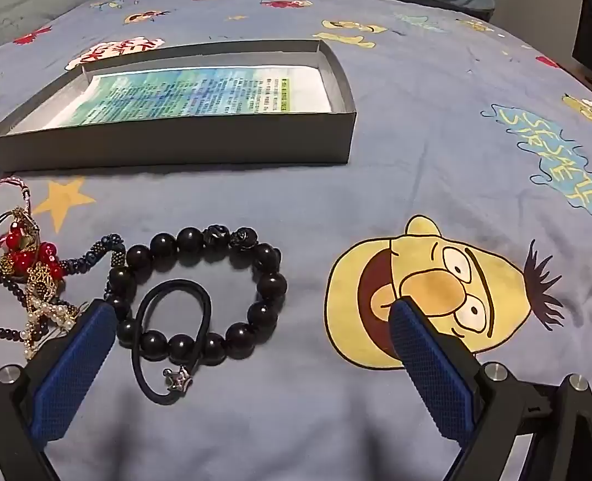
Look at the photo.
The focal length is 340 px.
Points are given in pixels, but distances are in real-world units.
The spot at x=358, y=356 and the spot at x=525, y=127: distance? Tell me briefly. Close to 12.0 inches.
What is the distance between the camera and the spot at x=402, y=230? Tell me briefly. 7.2 inches from the camera.
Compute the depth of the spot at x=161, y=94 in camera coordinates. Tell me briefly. That's 11.6 inches.
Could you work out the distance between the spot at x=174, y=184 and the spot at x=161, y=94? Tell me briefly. It comes to 6.1 inches.
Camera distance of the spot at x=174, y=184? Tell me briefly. Close to 7.9 inches.
